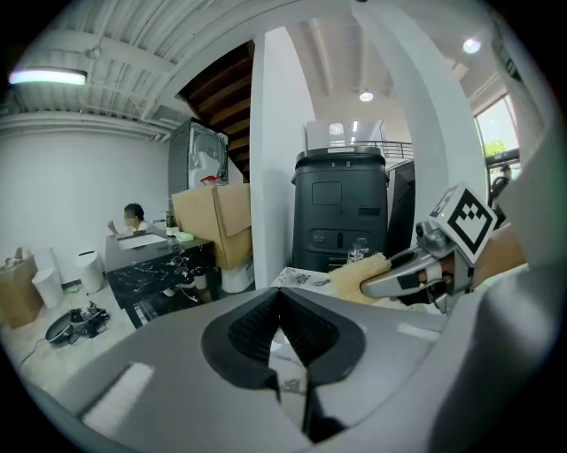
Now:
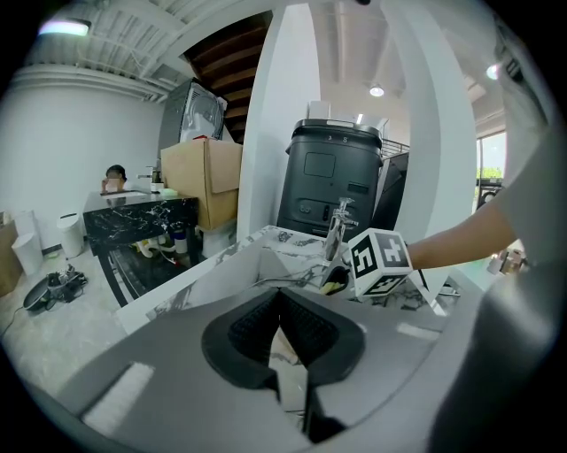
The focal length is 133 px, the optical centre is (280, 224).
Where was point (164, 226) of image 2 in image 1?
[184, 274]
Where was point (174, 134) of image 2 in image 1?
[182, 174]
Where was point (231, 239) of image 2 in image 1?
[249, 271]
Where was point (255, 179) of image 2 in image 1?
[266, 215]
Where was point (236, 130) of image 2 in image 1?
[241, 160]
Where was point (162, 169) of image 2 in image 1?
[175, 214]
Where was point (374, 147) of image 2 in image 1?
[378, 165]
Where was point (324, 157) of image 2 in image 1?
[330, 186]
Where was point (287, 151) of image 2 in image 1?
[293, 182]
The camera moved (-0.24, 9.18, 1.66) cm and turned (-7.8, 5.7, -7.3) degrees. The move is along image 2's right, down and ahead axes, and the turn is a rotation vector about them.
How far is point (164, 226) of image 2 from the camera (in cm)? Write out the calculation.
Same point in image 1: (184, 274)
Lens distortion: too large to triangulate
Depth ≈ 48.5 cm
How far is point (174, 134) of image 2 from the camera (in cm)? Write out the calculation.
Same point in image 1: (182, 174)
Lens distortion: too large to triangulate
Depth ≈ 96.1 cm
